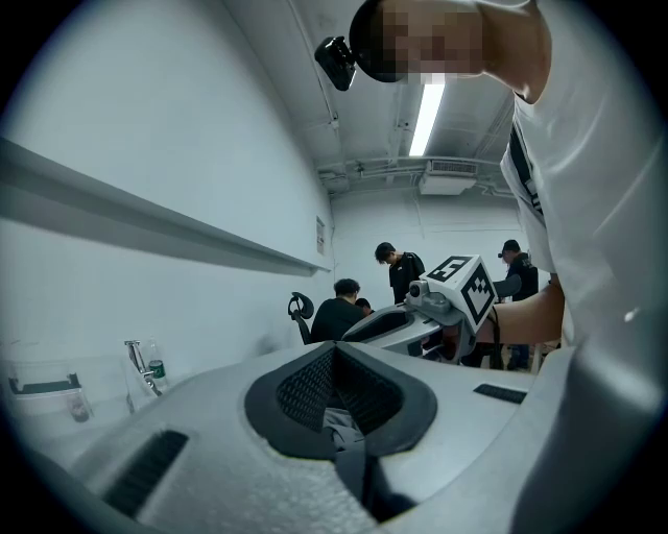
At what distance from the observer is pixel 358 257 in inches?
112.60

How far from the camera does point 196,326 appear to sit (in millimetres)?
630

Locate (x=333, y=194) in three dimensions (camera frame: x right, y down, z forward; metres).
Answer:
(-0.027, -1.414, 3.003)

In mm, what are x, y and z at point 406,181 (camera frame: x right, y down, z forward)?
(1433, -1667, 2797)

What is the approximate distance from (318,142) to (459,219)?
2.88 meters

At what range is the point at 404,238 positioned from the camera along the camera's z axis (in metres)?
2.75

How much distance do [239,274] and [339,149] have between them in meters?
1.97

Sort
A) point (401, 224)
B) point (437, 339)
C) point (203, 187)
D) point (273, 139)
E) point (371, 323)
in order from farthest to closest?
1. point (401, 224)
2. point (273, 139)
3. point (203, 187)
4. point (371, 323)
5. point (437, 339)

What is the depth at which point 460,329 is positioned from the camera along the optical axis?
0.14 m

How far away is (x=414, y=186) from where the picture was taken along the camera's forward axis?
2.79 m

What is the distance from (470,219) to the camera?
2534 mm

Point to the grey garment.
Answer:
(339, 426)

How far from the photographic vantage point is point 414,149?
1604 mm

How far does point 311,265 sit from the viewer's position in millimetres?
2029

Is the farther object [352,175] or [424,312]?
[352,175]

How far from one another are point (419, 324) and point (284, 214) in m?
1.39

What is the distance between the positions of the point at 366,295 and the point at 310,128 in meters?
2.62

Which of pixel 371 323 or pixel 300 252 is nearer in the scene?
pixel 371 323
